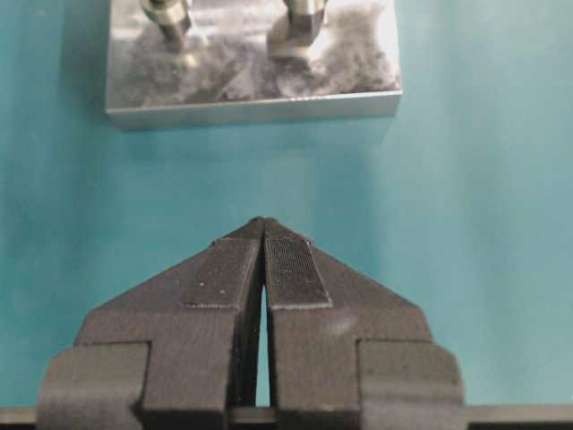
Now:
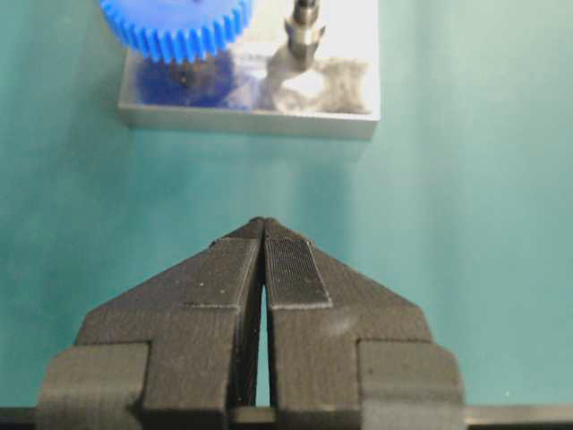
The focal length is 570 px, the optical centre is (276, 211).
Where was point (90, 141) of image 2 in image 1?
[82, 152]
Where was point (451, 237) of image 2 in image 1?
[496, 221]
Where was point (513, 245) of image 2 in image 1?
[568, 223]
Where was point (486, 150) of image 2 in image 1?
[529, 113]
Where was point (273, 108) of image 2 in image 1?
[279, 95]
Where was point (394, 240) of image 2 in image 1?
[430, 231]
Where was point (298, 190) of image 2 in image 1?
[317, 183]
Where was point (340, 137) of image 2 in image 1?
[359, 116]
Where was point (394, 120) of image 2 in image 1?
[419, 88]
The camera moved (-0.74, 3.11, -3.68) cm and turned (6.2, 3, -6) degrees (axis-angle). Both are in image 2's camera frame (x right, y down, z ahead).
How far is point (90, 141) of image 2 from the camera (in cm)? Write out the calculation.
In image 1: (82, 152)
Lens distortion: small
Without the rotation = (82, 152) rotated by (-6.2, -3, 6) degrees = (54, 192)
Parallax in y = 192 - 141 = 51 px
Pixels from centre = 192 - 211 = -19 px
Depth = (focal length · move down - pixels from centre · move ahead) / parallax = (570 · 3.11 - (-19) · (-3.68)) / 51 = (1772.7 - 69.92) / 51 = 1702.78 / 51 = 33.4 cm
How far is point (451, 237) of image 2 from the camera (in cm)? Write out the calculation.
In image 1: (496, 221)
Lens distortion: small
Without the rotation = (496, 221) rotated by (-6.2, -3, 6) degrees = (459, 303)
Parallax in y = 303 - 237 = 66 px
Pixels from centre = 303 - 211 = 92 px
Depth = (focal length · move down - pixels from centre · move ahead) / parallax = (570 · 3.11 - 92 · (-3.68)) / 66 = (1772.7 - (-338.56)) / 66 = 2111.26 / 66 = 32.0 cm
